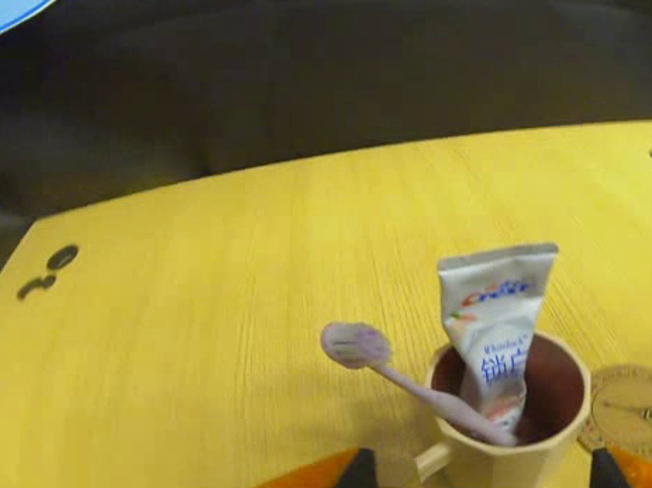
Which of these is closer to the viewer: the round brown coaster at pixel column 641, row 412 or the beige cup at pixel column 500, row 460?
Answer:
The beige cup.
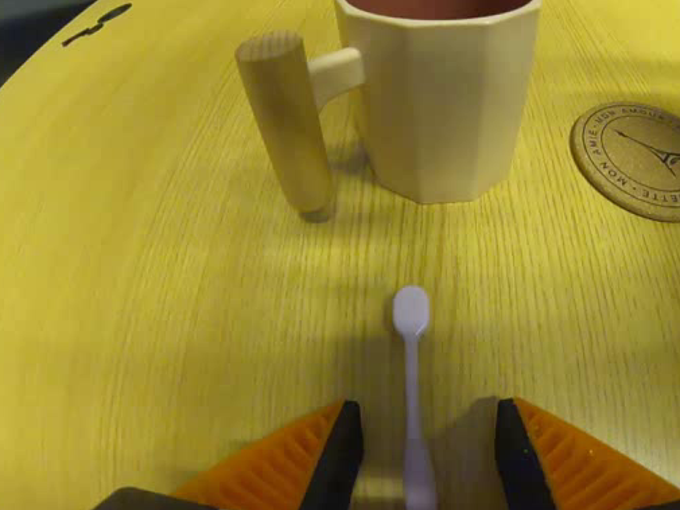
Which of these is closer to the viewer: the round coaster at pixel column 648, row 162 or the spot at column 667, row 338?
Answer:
The spot at column 667, row 338.
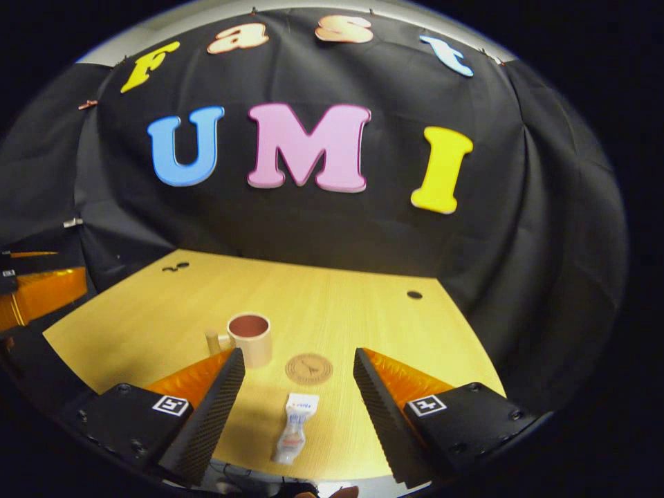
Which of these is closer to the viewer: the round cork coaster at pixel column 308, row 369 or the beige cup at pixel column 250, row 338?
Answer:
The beige cup.
